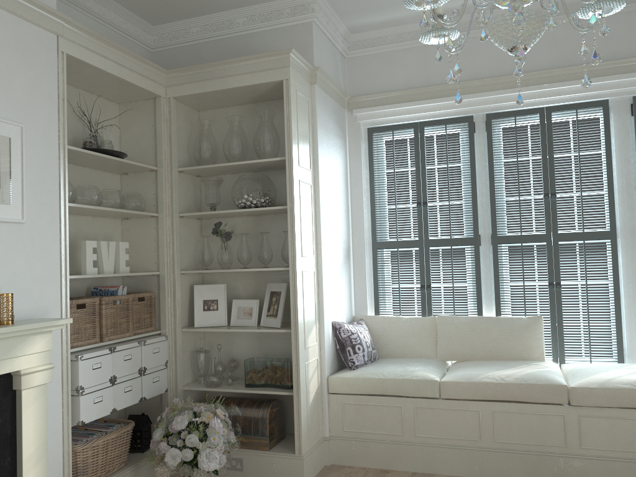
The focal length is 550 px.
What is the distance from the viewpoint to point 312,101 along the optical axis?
3983 millimetres

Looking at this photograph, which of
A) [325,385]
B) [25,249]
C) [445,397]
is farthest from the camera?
[325,385]

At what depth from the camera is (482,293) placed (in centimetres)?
435

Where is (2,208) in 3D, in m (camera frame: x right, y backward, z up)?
(-1.50, -2.62, 0.14)

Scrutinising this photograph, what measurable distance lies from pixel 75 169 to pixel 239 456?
217 cm

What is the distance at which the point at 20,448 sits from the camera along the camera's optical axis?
251 centimetres

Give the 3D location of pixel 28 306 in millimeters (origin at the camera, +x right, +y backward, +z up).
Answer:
(-1445, -2752, -340)

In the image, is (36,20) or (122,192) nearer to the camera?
(36,20)

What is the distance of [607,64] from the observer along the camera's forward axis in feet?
13.3

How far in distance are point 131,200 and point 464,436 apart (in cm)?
270

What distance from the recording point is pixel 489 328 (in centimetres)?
415

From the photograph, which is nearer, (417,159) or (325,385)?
(325,385)

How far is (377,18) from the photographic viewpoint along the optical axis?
4.38 meters

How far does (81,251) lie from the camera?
3.34m

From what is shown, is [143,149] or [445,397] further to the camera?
[143,149]

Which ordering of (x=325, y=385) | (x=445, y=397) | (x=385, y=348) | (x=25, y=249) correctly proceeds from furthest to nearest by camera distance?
(x=385, y=348) > (x=325, y=385) > (x=445, y=397) > (x=25, y=249)

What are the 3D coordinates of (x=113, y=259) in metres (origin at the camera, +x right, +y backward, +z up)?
(-1.31, -3.55, -0.13)

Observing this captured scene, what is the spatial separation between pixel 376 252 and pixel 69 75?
2.60m

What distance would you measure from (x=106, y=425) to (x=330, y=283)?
5.78 ft

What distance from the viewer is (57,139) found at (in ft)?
9.77

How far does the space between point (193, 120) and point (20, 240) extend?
5.96 feet

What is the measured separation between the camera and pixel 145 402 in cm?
388

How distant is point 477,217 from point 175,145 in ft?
7.73
